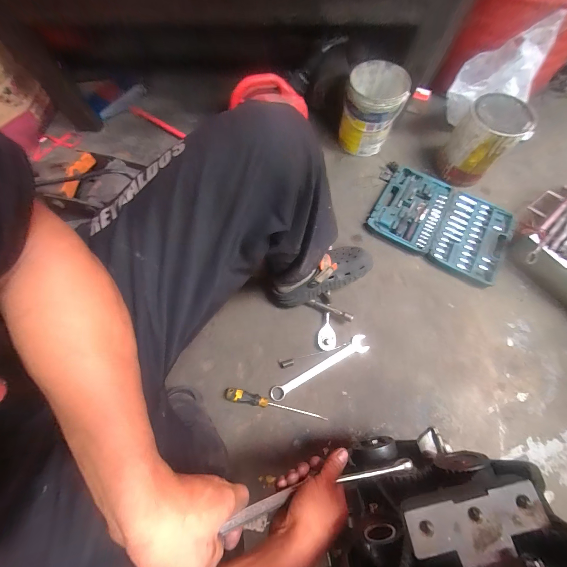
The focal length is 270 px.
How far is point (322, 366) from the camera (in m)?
0.685
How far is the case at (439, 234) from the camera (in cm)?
82.6
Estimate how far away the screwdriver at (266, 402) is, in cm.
65.2
